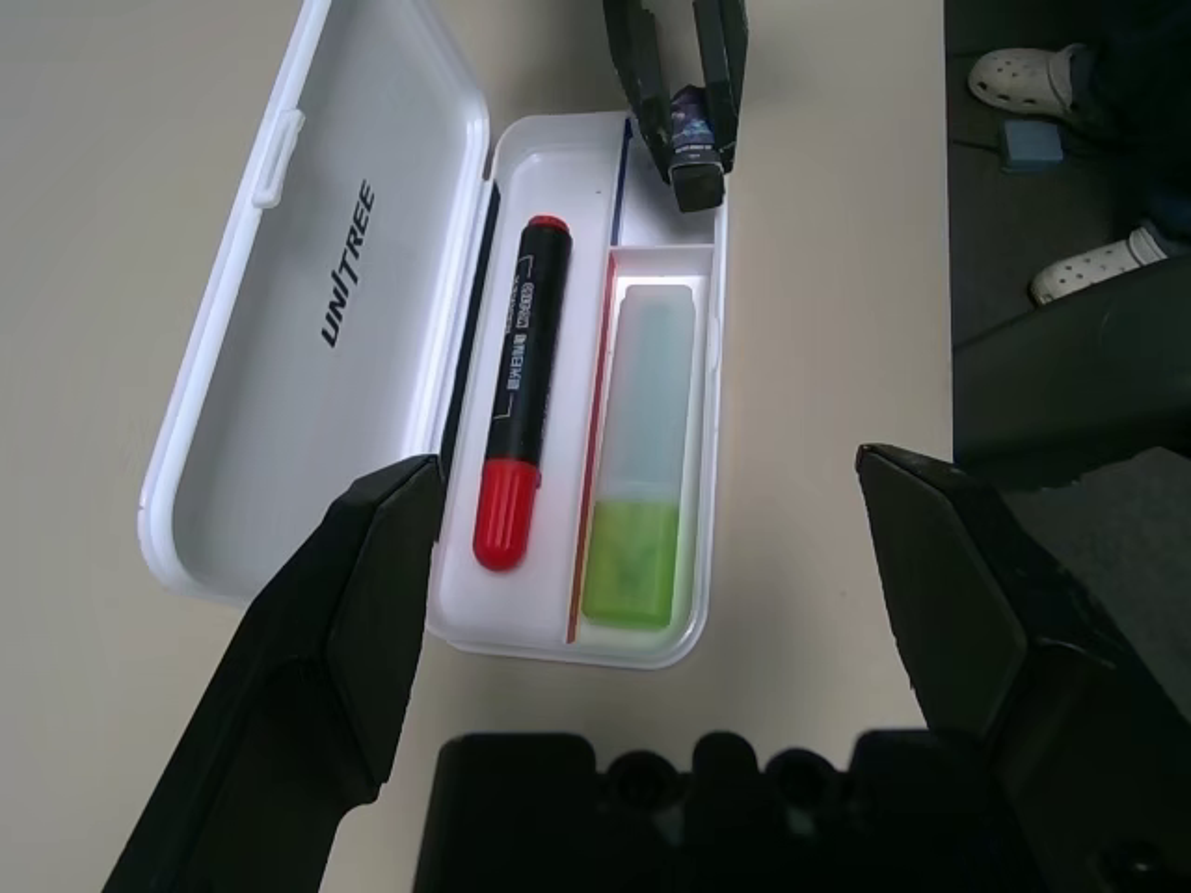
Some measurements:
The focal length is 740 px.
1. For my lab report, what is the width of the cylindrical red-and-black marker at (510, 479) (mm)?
17 mm.
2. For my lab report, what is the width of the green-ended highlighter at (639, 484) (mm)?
25 mm.
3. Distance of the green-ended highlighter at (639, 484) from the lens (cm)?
22.8 cm.
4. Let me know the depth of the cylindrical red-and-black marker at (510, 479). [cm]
22.7 cm.
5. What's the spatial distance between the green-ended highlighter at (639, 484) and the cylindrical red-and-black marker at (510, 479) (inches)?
1.6 in.
